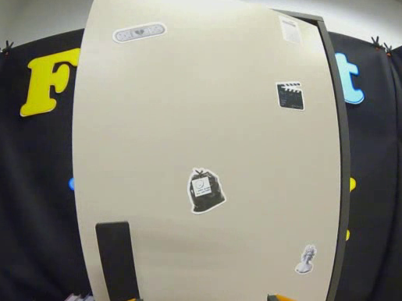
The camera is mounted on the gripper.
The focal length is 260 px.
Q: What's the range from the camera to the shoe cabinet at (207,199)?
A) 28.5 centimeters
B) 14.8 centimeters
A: A
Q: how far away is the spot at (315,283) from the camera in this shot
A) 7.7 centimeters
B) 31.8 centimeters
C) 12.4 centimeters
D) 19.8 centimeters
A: B
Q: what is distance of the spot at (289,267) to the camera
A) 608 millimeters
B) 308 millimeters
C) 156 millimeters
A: B
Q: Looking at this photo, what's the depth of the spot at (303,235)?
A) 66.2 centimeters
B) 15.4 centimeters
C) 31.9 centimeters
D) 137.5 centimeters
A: C
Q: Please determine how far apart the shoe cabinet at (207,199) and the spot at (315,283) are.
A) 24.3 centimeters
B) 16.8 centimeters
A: A
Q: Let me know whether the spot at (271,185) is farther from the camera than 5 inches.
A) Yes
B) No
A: A
